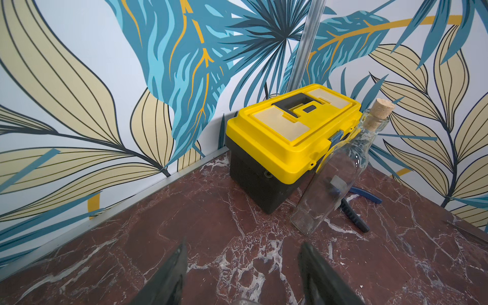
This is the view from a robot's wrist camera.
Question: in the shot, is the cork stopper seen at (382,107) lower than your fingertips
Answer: No.

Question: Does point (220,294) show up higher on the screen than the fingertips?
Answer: No.

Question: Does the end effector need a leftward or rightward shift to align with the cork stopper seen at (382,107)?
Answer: Hmm, right.

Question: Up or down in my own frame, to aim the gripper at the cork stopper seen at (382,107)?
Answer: The gripper should go up.

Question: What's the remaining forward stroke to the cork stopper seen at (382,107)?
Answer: Roughly 0.148 meters.

